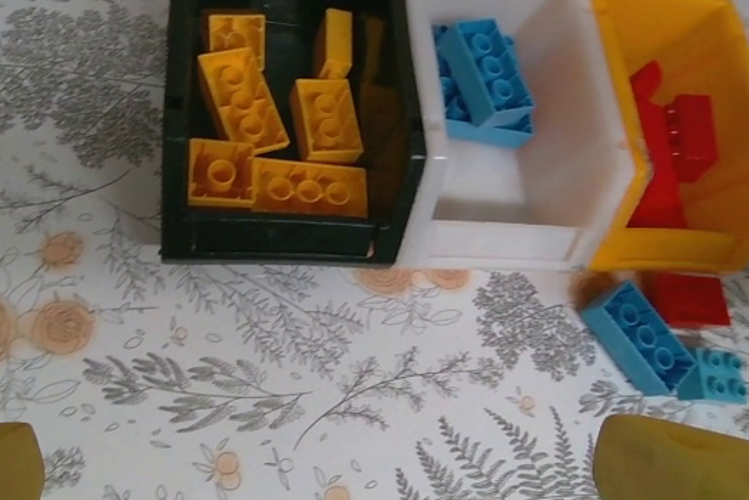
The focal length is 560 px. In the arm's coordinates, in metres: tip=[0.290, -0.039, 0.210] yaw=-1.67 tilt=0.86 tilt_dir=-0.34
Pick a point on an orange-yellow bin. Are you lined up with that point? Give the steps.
Orange-yellow bin: at (725, 56)
Spot straight below the gripper: (209, 454)
Gap right in the image ≈ 0.313 m
Gap up in the image ≈ 0.238 m
Image right, in the arm's axes = (cos(yaw), sin(yaw)) = (cos(-1.67), sin(-1.67)) = (-0.099, -0.995)
Image up, in the arm's axes = (-sin(yaw), cos(yaw)) = (0.995, -0.099)
Move = gap right × image right + gap up × image up = 0.313 × (-0.099, -0.995) + 0.238 × (0.995, -0.099) = (0.206, -0.335) m
New position = tip + move = (0.290, -0.039) + (0.206, -0.335) = (0.496, -0.374) m
Distance to move = √(0.206² + (-0.335)²) = 0.393 m
Lined up (within 0.02 m)? 0.393 ≥ 0.02, so no
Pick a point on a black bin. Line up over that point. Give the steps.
Black bin: at (176, 68)
Spot straight below the gripper: (209, 454)
Gap right in the image ≈ -0.031 m
Gap up in the image ≈ 0.158 m
Image right, in the arm's axes = (cos(yaw), sin(yaw)) = (cos(-1.67), sin(-1.67)) = (-0.099, -0.995)
Image up, in the arm's axes = (-sin(yaw), cos(yaw)) = (0.995, -0.099)
Move = gap right × image right + gap up × image up = -0.031 × (-0.099, -0.995) + 0.158 × (0.995, -0.099) = (0.160, 0.015) m
New position = tip + move = (0.290, -0.039) + (0.160, 0.015) = (0.450, -0.024) m
Distance to move = √(0.160² + 0.015²) = 0.161 m
Lined up to begin with (within 0.02 m)? 0.161 ≥ 0.02, so no
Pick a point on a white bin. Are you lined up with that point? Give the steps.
White bin: at (503, 241)
Spot straight below the gripper: (209, 454)
Gap right in the image ≈ 0.148 m
Gap up in the image ≈ 0.107 m
Image right, in the arm's axes = (cos(yaw), sin(yaw)) = (cos(-1.67), sin(-1.67)) = (-0.099, -0.995)
Image up, in the arm's axes = (-sin(yaw), cos(yaw)) = (0.995, -0.099)
Move = gap right × image right + gap up × image up = 0.148 × (-0.099, -0.995) + 0.107 × (0.995, -0.099) = (0.092, -0.158) m
New position = tip + move = (0.290, -0.039) + (0.092, -0.158) = (0.382, -0.197) m
Distance to move = √(0.092² + (-0.158)²) = 0.183 m
Lined up (within 0.02 m)? 0.183 ≥ 0.02, so no
